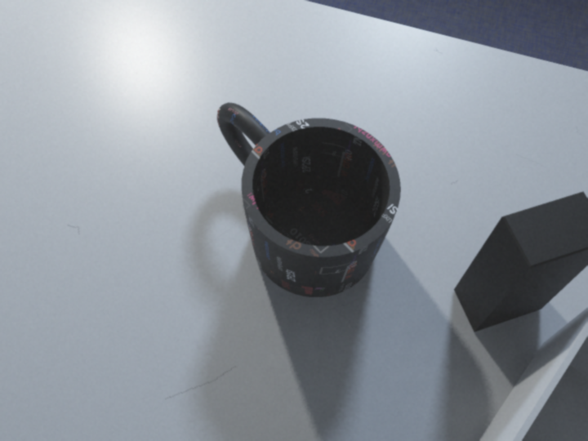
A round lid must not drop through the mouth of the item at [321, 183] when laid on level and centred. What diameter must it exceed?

2.4 inches.

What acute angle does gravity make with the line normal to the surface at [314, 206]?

0°.

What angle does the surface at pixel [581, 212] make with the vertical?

90°.

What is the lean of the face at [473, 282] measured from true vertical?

0°.

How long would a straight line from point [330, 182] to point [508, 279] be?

4.4 inches.

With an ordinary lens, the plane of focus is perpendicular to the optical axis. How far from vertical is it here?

63°.

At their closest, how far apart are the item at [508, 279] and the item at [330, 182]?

1.6 inches.

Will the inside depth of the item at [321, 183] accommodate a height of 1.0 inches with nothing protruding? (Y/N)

Y.

